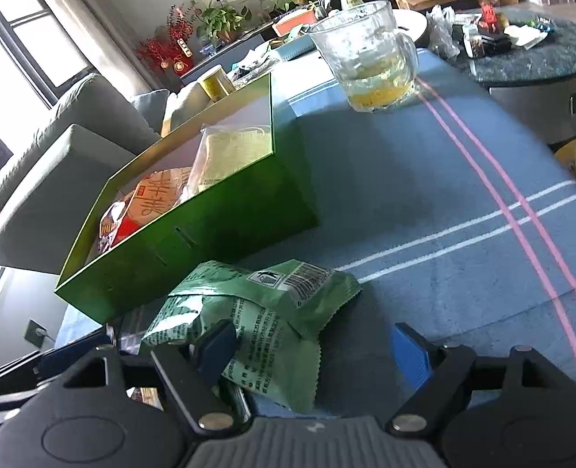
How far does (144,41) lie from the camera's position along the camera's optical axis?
204.3cm

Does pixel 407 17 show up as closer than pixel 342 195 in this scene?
No

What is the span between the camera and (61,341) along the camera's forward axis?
35.4 cm

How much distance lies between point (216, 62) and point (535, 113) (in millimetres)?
2115

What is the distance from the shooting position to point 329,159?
11.44 inches

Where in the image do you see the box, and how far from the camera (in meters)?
(230,228), 0.238 meters

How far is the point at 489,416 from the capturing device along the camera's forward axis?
0.050 meters

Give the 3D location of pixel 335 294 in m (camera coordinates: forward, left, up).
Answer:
(0.163, -0.024, -0.030)

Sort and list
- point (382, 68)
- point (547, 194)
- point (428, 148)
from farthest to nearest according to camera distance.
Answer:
point (382, 68), point (428, 148), point (547, 194)

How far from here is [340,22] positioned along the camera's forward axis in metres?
0.286

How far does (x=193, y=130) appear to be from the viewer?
389 millimetres

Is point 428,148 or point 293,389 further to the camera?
point 428,148

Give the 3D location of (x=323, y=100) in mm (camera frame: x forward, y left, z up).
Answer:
(384, -41, 165)

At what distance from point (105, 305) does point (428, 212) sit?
0.306 m

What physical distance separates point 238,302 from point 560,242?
173 mm

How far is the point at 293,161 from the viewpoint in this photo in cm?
24.2

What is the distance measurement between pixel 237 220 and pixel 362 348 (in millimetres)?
125

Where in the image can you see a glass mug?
(372, 56)

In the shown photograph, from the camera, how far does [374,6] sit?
10.43 inches
